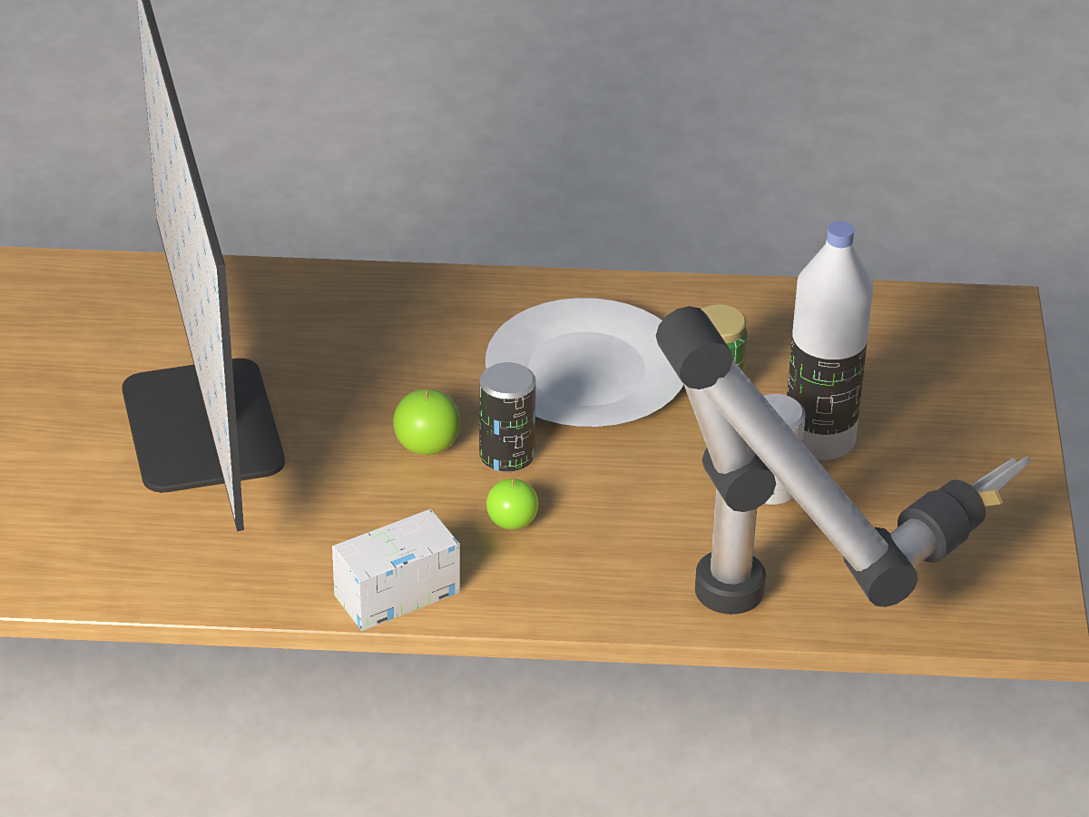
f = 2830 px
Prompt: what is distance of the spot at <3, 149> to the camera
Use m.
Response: Roughly 5.14 m.

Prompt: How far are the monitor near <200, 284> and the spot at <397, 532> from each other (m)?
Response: 0.35 m or so.

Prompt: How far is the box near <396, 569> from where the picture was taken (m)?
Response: That's 3.13 m.

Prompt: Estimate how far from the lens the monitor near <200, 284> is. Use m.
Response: The camera is 3.12 m from the monitor near <200, 284>.

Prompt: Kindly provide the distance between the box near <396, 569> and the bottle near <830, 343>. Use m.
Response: Around 0.58 m, point to point.

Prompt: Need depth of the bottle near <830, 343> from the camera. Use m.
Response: Somewhere near 3.28 m.

